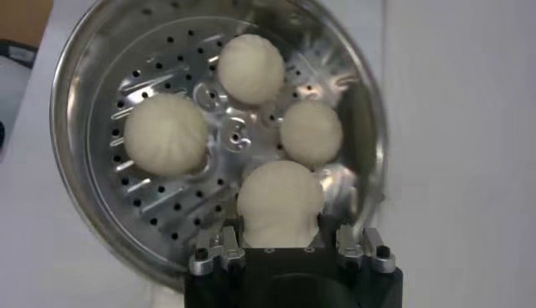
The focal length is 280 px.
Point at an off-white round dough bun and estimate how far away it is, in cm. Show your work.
Position in the image: (166, 130)
Edge pixels: (124, 134), (208, 134)
Apparent span = 208 − 124 = 84 px
Physical span ≈ 7.2 cm
Distance = focal length × physical span / apparent span = 280 × 7.2 / 84 = 24.0 cm
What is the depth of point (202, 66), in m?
0.30
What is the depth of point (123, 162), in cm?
25.8
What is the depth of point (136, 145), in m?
0.24
